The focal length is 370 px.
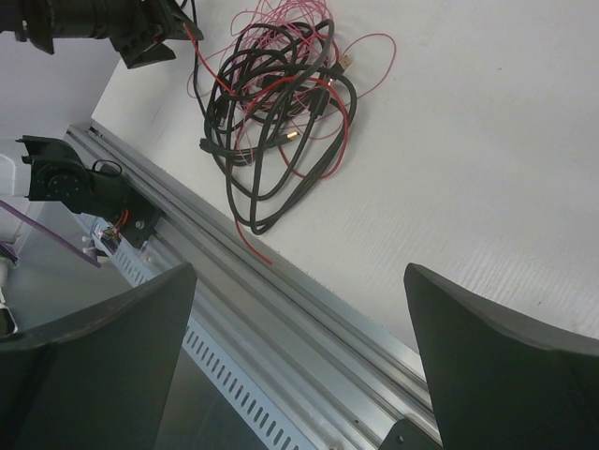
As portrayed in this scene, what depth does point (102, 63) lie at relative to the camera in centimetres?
75.0

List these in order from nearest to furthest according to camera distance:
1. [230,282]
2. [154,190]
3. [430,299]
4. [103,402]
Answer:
[103,402] → [430,299] → [230,282] → [154,190]

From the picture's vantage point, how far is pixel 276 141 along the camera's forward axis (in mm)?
436

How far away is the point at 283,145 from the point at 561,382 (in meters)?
0.411

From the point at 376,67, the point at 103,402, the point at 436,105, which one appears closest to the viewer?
the point at 103,402

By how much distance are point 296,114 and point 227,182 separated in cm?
11.9

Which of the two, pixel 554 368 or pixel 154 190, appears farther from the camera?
pixel 154 190

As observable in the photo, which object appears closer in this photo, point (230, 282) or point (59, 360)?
point (59, 360)

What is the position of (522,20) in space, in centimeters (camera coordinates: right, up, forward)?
(20.2, 19.0, 32.9)

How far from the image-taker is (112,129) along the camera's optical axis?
0.672 m

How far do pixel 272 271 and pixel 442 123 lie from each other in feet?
0.764

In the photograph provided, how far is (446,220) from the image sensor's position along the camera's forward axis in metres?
0.326

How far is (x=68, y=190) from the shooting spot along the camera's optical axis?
48.2cm

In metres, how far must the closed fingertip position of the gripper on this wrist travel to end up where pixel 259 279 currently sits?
0.276

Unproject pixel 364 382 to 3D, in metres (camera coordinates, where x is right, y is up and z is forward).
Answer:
(0.058, -0.139, 0.332)

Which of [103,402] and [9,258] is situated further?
[9,258]

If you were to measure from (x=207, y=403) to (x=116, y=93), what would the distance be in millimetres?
592

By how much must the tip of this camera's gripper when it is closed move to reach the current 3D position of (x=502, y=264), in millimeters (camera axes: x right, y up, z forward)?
(166, -11, 146)

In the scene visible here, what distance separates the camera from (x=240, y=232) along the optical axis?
44.8 centimetres

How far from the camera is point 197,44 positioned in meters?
0.578

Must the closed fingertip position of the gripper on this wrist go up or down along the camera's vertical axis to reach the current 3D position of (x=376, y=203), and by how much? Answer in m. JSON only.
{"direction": "up", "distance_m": 0.043}

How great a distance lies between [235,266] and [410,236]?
0.692ft

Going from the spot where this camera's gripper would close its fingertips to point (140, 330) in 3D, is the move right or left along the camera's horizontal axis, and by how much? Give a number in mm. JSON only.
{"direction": "left", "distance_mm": 43}

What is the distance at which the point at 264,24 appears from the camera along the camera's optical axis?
491mm

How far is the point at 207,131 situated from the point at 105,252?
0.274 meters

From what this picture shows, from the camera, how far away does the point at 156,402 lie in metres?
0.113

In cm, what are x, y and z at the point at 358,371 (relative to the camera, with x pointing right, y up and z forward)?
(5.4, -13.1, 33.6)
